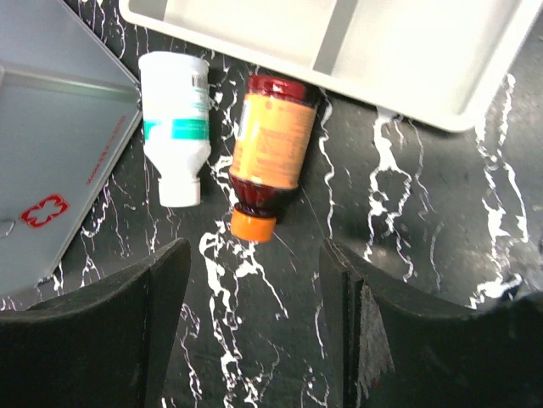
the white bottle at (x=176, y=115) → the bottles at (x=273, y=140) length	3 inches
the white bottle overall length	4 inches
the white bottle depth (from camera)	8 inches
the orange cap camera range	8 inches
